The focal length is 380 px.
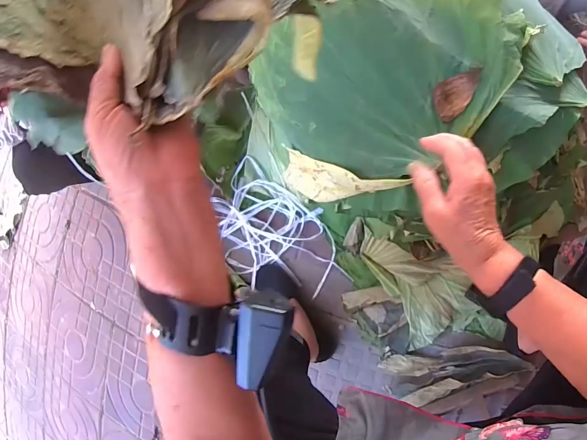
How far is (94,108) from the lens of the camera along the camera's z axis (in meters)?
0.218

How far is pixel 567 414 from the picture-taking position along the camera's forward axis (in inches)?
10.85

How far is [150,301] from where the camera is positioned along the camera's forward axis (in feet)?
0.788

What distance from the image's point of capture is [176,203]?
0.764 feet

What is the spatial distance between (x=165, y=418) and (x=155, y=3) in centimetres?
29.1

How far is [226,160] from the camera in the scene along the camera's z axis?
2.988 ft

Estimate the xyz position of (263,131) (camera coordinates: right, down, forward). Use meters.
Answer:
(-0.069, -0.191, 0.825)

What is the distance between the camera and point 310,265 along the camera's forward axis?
84.7 centimetres

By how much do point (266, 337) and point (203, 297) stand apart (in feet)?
0.161

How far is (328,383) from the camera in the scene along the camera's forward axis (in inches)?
31.96

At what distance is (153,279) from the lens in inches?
9.19

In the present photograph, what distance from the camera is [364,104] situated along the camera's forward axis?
466mm

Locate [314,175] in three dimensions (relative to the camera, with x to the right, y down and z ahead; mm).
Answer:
(30, -63, 534)

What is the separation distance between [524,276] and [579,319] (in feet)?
0.220

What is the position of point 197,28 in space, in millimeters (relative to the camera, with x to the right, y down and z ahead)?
(-65, -115, 211)

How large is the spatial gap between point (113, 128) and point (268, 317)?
15.0cm
